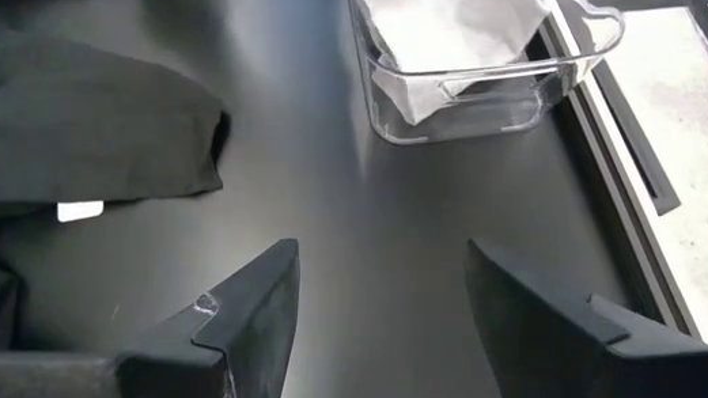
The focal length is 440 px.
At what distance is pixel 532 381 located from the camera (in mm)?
78

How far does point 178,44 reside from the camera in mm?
406

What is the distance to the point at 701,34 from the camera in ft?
4.74

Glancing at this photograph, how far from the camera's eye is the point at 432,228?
0.34 metres

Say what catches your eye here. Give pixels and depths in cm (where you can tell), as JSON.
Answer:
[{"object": "white towel", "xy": [455, 12], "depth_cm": 34.1}, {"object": "clear basket", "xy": [503, 79]}]

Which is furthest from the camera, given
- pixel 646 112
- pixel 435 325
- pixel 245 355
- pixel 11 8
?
pixel 646 112

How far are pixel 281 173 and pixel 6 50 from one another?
25.4cm

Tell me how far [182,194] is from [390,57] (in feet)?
0.63

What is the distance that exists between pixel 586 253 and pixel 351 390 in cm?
19.7

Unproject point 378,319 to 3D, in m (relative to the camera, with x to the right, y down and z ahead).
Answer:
(0.017, 0.084, 0.312)

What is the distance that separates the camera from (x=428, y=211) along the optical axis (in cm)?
34.3

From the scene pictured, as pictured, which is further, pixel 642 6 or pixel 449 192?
pixel 642 6

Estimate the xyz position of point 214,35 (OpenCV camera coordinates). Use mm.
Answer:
(-132, -154, 410)

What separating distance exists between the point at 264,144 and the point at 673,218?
126.3cm

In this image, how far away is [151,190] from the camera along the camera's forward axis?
343mm

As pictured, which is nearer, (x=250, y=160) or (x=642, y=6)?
(x=250, y=160)

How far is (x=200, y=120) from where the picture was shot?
0.35 metres

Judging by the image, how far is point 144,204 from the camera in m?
0.34
